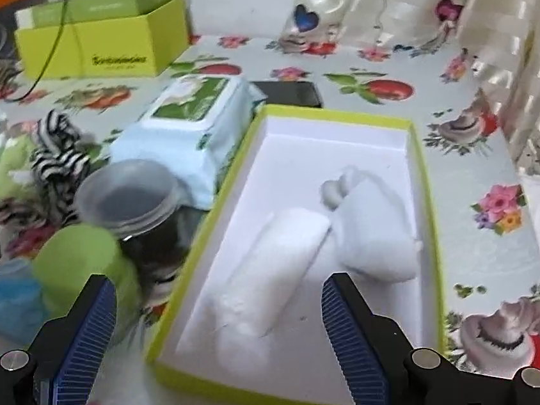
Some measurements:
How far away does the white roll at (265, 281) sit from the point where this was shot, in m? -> That's 0.22 metres.
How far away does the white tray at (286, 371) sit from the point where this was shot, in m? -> That's 0.20 metres.
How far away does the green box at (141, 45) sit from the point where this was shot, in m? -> That's 0.55 metres.
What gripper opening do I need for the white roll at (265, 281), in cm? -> Somewhere near 4 centimetres.
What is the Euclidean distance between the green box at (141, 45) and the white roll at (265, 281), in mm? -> Around 433 millimetres, point to point.
